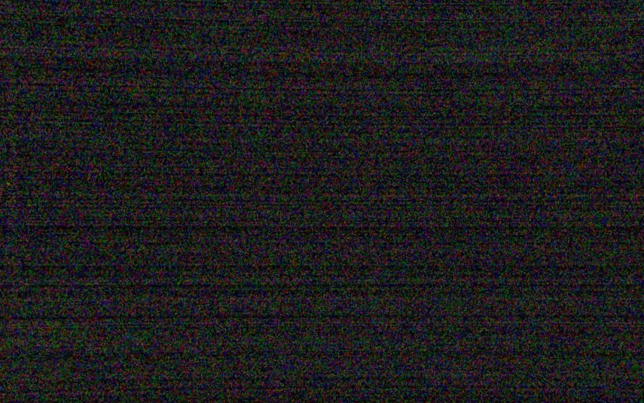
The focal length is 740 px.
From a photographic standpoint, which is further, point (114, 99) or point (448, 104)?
point (114, 99)

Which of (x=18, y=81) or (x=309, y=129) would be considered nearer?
(x=309, y=129)

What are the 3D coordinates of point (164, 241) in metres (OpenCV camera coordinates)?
(-3.56, 0.91, 17.74)

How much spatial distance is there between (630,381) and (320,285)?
724 cm

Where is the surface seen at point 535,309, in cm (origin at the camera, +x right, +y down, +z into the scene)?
(294, 142, 985)

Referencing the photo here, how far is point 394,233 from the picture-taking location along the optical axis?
43.0ft

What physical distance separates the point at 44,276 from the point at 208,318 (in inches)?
267

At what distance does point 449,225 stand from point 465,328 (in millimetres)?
2981

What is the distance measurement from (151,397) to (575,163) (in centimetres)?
1083

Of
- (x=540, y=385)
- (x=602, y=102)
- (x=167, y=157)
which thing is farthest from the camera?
(x=167, y=157)

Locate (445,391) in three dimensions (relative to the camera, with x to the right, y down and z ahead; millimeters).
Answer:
(1500, 2217, 8746)

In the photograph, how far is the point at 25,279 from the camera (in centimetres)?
1879

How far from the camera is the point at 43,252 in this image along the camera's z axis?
20035 mm

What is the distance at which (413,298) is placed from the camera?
448 inches

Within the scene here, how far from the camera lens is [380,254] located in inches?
498

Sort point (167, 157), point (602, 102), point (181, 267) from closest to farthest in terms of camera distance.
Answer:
1. point (181, 267)
2. point (602, 102)
3. point (167, 157)

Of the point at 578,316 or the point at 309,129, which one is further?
the point at 309,129

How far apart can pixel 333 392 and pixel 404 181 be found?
1247 centimetres

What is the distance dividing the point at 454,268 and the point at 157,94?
1676 centimetres

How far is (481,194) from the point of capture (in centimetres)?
1769

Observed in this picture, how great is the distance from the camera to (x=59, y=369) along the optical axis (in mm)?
10371

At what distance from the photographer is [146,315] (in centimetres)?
1432

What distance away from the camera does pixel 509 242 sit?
12.0 meters
